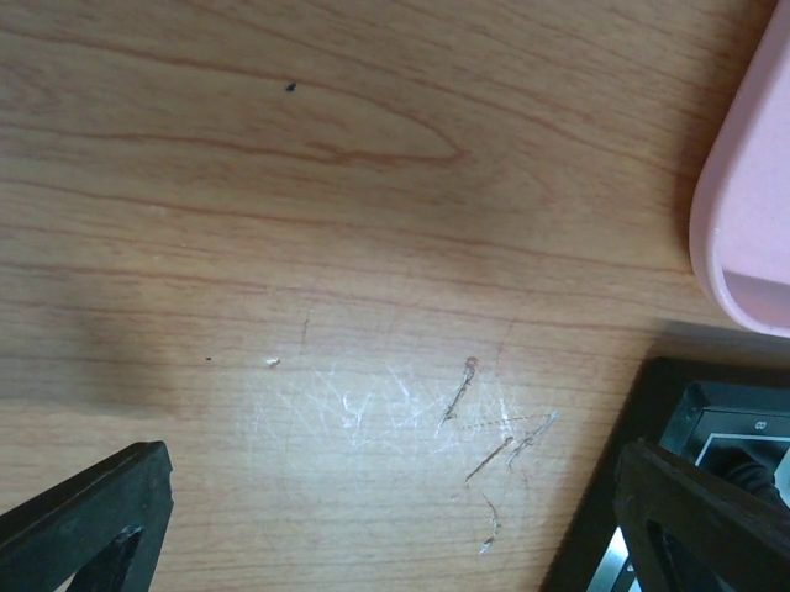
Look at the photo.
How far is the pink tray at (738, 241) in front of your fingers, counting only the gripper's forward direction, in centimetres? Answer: 4.7
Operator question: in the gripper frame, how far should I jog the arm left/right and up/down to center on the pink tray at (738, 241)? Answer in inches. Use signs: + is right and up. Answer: +3.5, +1.3
